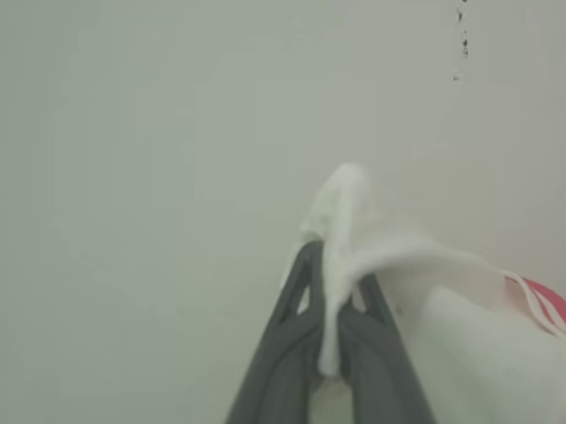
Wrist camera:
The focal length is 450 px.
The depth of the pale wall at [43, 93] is 0.368 m.
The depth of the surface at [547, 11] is 0.350 m.
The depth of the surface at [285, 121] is 0.378 m.
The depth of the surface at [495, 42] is 0.361 m.
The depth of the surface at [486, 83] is 0.369 m.
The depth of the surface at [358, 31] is 0.365 m.
